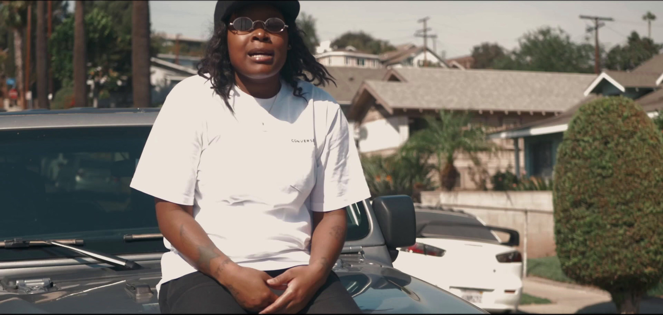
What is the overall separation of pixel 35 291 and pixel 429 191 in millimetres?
26168

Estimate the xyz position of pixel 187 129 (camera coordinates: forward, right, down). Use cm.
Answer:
(261, -46, -9)

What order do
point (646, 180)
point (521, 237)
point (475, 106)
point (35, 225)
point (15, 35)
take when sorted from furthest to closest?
point (15, 35), point (475, 106), point (521, 237), point (646, 180), point (35, 225)

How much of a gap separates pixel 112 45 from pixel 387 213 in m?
61.1

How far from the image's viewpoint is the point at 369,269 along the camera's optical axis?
3.12 metres

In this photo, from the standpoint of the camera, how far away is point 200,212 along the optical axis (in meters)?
2.60

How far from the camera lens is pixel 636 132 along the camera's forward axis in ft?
33.4

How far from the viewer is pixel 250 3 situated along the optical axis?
8.95ft

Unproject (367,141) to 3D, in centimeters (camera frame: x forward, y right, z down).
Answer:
(4238, 185, -80)

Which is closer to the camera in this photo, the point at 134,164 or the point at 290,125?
the point at 290,125

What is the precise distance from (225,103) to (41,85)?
39897 mm

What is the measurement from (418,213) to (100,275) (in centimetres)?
1010

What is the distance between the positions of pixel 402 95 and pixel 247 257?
36.2m

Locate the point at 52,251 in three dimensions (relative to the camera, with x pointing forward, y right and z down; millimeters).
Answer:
(3156, -1077, 363)

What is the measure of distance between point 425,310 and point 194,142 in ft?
2.92

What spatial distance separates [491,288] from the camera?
10.7 meters

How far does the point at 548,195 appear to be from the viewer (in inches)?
904

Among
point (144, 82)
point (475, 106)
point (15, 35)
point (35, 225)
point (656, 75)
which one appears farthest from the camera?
point (15, 35)

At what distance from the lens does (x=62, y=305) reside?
243cm

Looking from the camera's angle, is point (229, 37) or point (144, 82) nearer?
point (229, 37)

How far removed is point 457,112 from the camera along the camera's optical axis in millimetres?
36719

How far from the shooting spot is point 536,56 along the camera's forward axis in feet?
255

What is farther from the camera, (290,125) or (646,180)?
(646,180)
